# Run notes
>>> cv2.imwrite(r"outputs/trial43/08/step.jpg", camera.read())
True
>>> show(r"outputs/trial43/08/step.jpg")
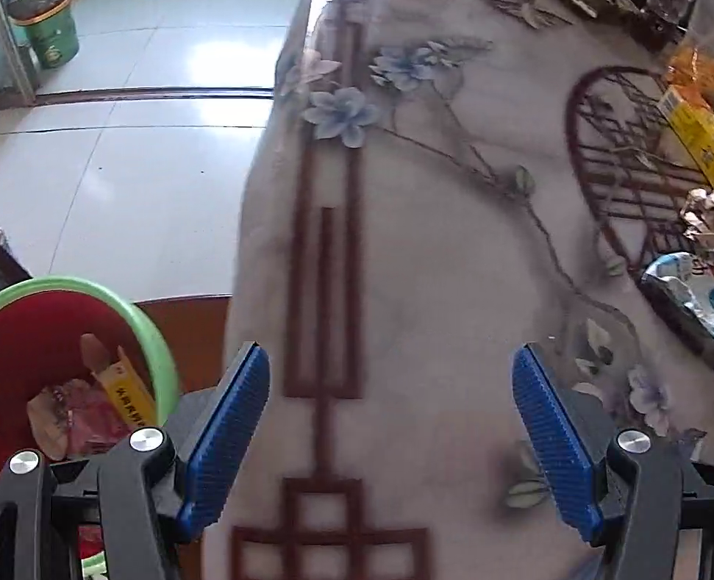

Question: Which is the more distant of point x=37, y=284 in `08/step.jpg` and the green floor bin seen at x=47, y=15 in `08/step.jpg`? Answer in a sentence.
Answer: I'd go with the green floor bin seen at x=47, y=15 in `08/step.jpg`.

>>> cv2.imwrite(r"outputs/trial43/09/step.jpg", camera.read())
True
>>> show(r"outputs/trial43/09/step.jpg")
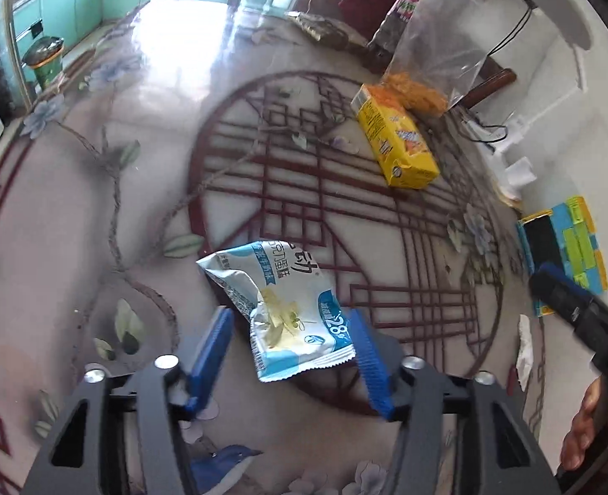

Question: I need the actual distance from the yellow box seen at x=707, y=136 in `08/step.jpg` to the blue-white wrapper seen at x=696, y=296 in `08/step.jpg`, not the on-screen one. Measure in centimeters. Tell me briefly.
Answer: About 20.0 cm, straight-line.

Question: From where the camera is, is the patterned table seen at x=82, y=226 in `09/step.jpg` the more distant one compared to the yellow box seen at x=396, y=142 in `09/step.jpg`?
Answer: no

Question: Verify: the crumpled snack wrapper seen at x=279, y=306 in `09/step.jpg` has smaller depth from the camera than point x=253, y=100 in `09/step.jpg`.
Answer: yes

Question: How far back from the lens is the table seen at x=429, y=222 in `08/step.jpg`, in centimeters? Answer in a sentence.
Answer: I'd estimate 29.6 cm.

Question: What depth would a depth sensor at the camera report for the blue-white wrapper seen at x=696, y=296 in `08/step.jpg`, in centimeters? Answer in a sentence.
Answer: I'd estimate 28.7 cm.

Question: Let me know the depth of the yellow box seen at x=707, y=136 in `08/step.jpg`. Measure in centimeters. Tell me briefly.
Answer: About 34.7 cm.

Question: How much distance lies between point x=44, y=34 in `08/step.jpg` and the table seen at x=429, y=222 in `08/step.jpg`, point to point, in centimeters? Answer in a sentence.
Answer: I'd say 177.3 cm.

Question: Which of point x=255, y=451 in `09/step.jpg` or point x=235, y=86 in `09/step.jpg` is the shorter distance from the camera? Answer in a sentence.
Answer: The closer one is point x=255, y=451 in `09/step.jpg`.

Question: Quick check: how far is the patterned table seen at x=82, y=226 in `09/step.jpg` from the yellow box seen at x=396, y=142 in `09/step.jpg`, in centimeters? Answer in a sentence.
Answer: I'd say 28.7 cm.

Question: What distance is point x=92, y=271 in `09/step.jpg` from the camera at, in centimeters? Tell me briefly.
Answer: About 12.7 cm from the camera.

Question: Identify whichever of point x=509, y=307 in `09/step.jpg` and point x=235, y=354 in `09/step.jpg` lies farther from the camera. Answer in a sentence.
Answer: Point x=509, y=307 in `09/step.jpg` lies farther out.

